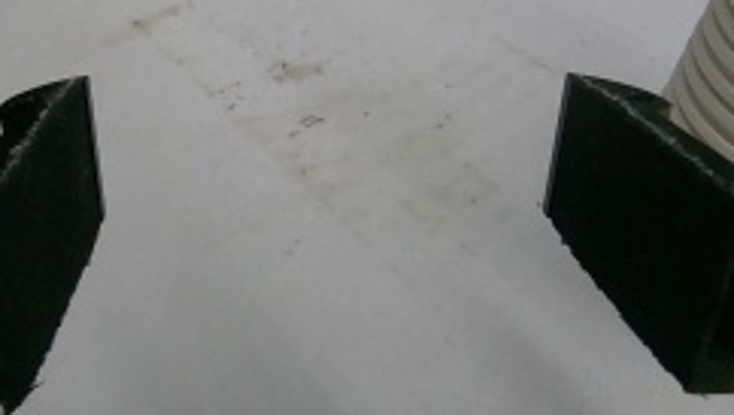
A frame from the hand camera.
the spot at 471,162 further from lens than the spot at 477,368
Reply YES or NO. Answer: YES
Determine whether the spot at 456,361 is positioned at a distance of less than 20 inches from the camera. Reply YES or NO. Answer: YES
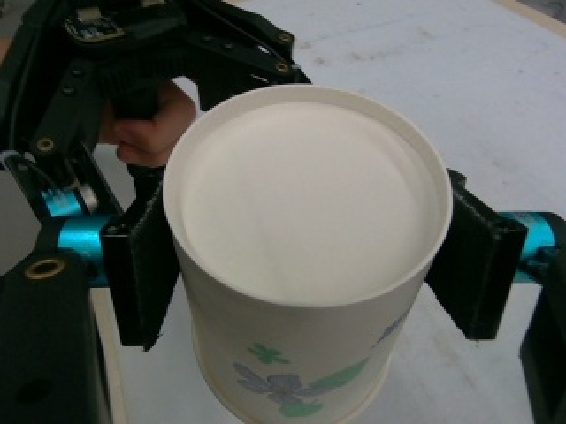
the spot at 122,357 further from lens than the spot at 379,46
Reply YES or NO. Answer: NO
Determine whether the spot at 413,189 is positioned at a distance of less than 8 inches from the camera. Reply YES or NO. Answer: YES
